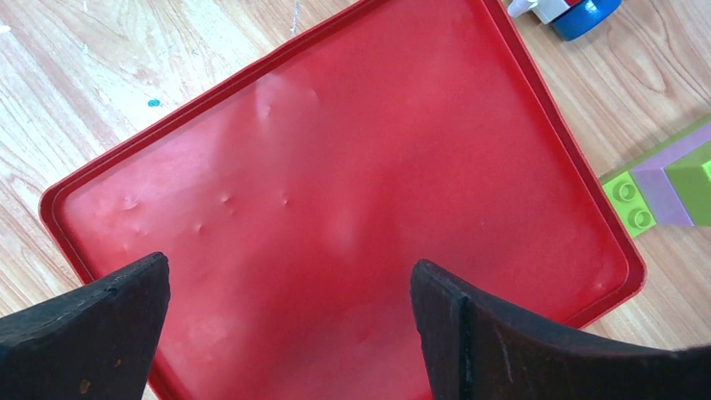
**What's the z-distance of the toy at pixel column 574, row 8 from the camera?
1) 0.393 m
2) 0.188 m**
2)

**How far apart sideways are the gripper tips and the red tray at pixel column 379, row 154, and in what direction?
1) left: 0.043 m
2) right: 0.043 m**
2)

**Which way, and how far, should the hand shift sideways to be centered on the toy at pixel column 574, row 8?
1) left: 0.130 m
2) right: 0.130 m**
2)

